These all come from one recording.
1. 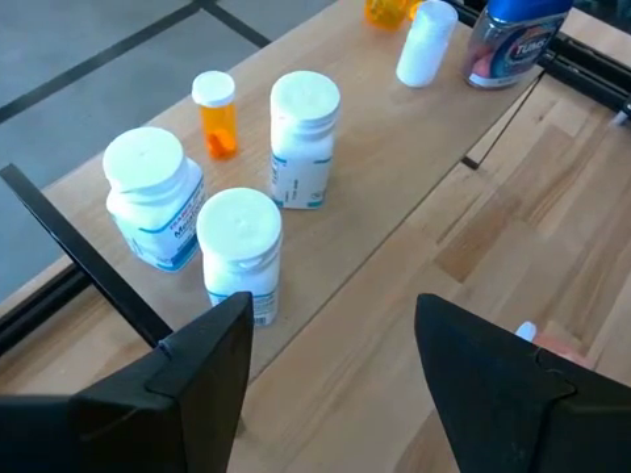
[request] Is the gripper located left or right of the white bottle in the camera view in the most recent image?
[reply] left
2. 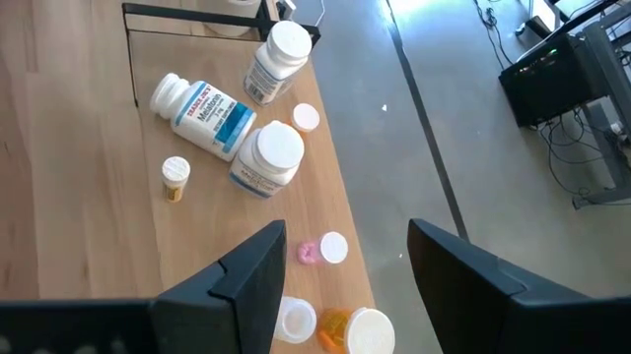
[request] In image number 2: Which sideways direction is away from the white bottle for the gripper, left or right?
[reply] right
